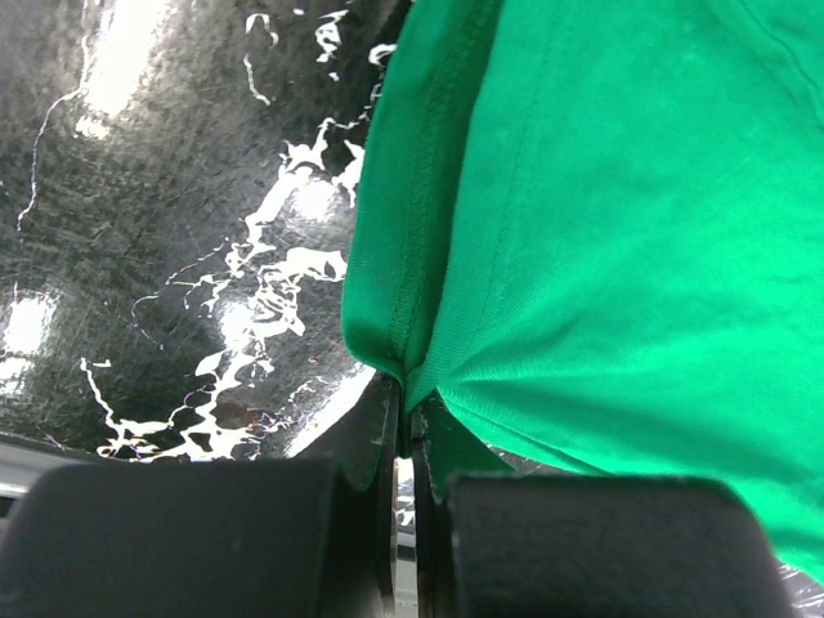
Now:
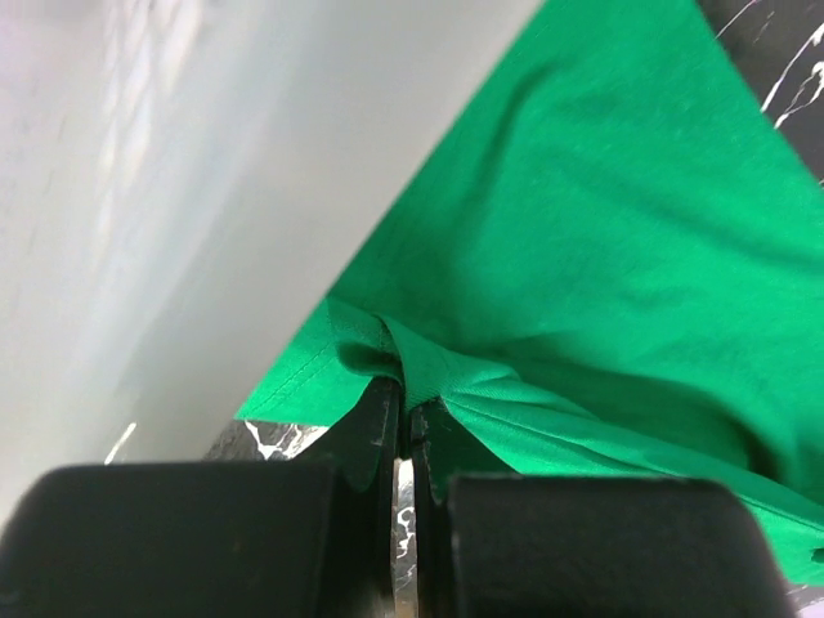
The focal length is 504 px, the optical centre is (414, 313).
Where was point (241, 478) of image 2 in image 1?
on the gripper
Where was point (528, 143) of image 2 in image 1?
out of view
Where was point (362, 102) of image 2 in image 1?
out of view
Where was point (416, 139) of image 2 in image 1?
out of view
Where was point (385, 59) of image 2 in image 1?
out of view
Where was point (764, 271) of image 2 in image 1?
out of view
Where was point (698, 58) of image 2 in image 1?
out of view
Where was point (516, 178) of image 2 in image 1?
out of view
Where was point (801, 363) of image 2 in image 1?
out of view
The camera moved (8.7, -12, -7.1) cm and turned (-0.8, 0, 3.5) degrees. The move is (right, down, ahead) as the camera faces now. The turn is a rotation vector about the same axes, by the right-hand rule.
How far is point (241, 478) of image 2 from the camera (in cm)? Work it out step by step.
Same point in image 1: it moves with the camera, so can't triangulate
Depth by eye ≈ 3.8 cm
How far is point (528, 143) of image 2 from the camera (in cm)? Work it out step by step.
Same point in image 1: out of view, so can't triangulate
Depth by eye ≈ 15.5 cm
